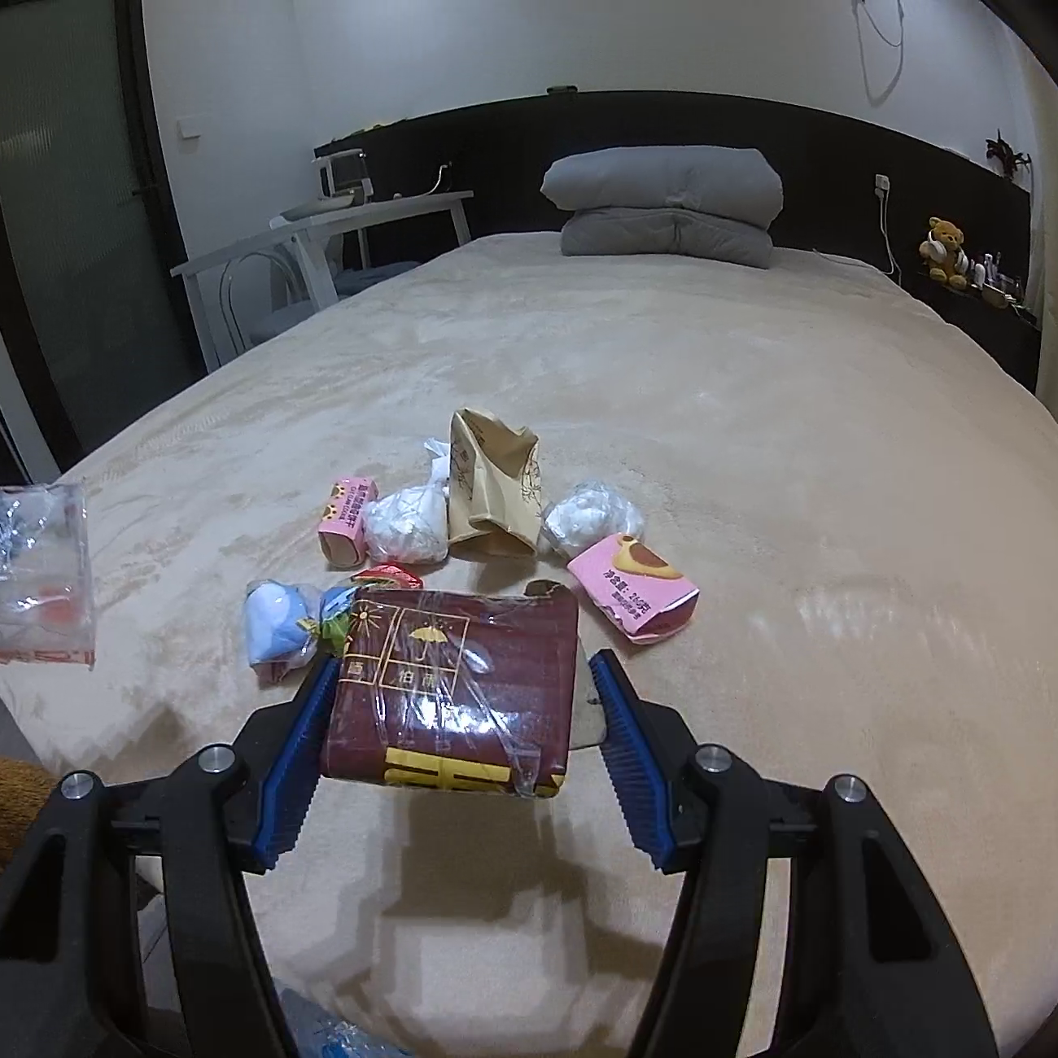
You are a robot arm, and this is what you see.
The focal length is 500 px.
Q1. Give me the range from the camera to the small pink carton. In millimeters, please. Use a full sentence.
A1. From where the picture was taken, the small pink carton is about 310mm away.

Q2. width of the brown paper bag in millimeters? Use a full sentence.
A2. The real-world width of the brown paper bag is close to 58mm.

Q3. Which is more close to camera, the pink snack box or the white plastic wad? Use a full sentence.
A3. Of the pink snack box and the white plastic wad, the shallower in depth is the pink snack box.

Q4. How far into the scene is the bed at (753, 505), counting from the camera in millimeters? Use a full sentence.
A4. Seen from the camera, the bed lies at a depth of 287mm.

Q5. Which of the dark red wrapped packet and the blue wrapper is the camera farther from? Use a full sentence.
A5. Between the dark red wrapped packet and the blue wrapper, the object deeper in the scene is the blue wrapper.

